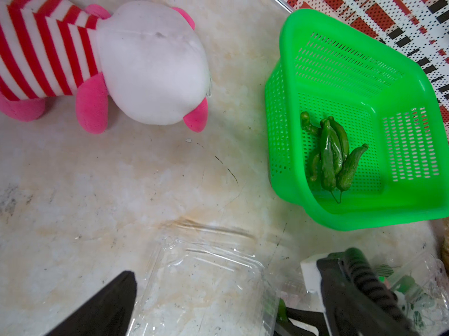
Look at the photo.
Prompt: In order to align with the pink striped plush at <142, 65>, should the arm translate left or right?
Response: left

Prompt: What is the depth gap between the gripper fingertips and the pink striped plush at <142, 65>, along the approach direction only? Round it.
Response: 5 in

